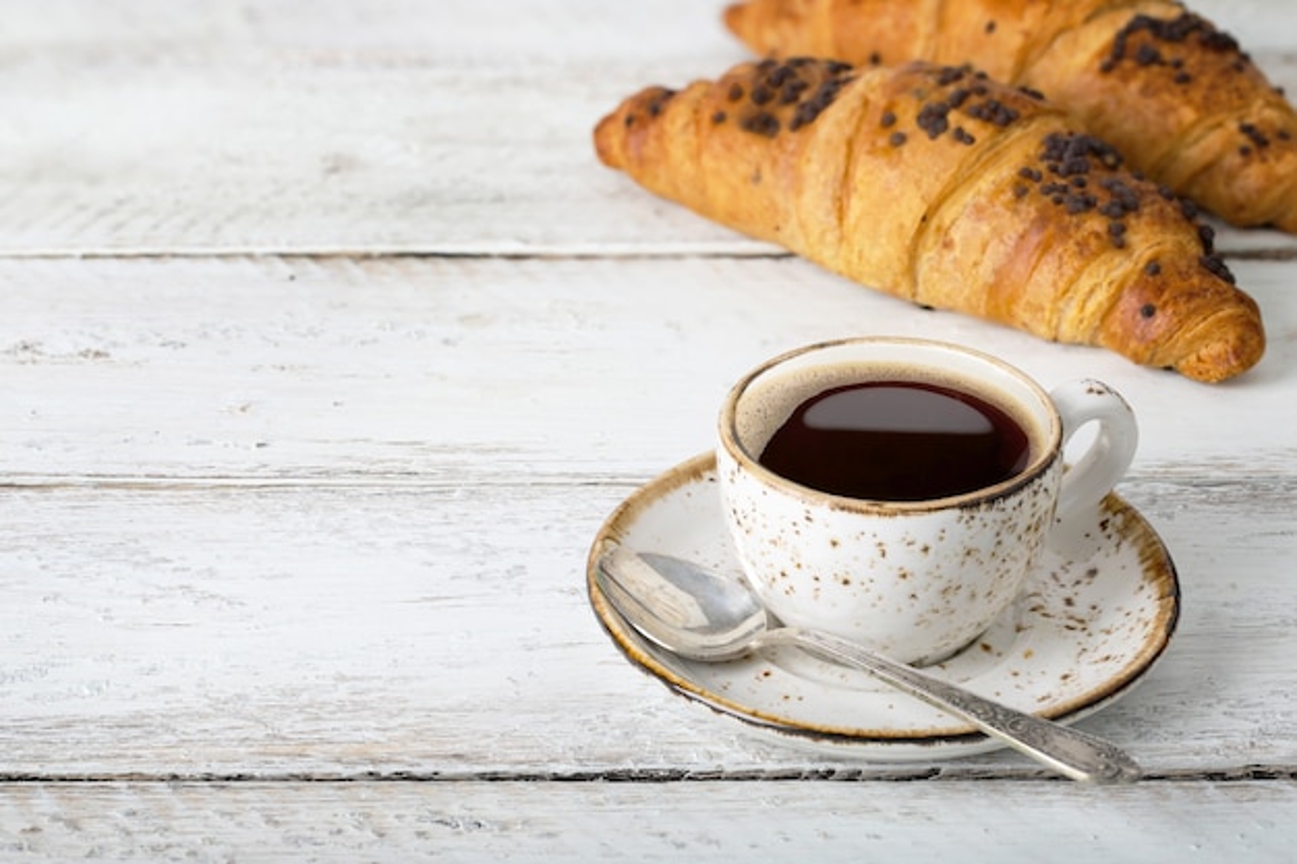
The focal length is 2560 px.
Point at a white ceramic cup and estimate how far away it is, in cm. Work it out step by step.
Pixel: (908, 541)
Edges: (730, 529), (1128, 463)
Size in the image = sqrt((1128 - 730)^2 + (529 - 463)^2) = 403 px
Real size ≈ 7.7 cm
Depth = focal length * real size / size in the image = 2560 * 7.7 / 403 = 48.9 cm
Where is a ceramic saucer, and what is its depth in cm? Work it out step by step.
Pixel: (873, 720)
Edges: (599, 620), (1167, 641)
Size in the image = sqrt((1167 - 599)^2 + (641 - 620)^2) = 568 px
Real size ≈ 11.0 cm
Depth = focal length * real size / size in the image = 2560 * 11.0 / 568 = 49.6 cm
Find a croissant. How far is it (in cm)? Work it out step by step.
Pixel: (943, 202)
Edges: (626, 102), (1254, 307)
Size in the image = sqrt((1254 - 626)^2 + (307 - 102)^2) = 661 px
Real size ≈ 17.3 cm
Depth = focal length * real size / size in the image = 2560 * 17.3 / 661 = 67.0 cm
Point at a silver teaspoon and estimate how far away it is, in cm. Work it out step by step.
Pixel: (748, 626)
Edges: (595, 572), (1138, 775)
Size in the image = sqrt((1138 - 595)^2 + (775 - 572)^2) = 580 px
Real size ≈ 11.3 cm
Depth = focal length * real size / size in the image = 2560 * 11.3 / 580 = 49.9 cm
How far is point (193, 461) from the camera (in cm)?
61.8
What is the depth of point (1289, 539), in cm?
56.3
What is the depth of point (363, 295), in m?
0.710
